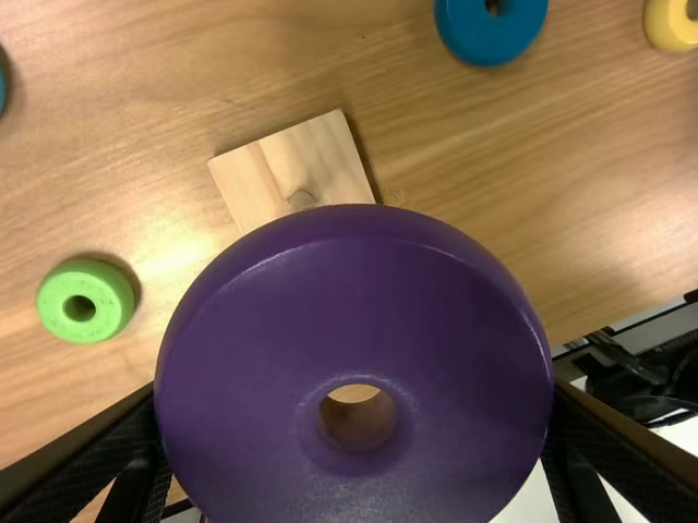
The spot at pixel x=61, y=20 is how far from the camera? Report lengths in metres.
0.23 metres.

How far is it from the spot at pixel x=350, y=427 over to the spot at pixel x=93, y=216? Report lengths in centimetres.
24 centimetres.

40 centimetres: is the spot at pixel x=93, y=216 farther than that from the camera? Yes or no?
No.

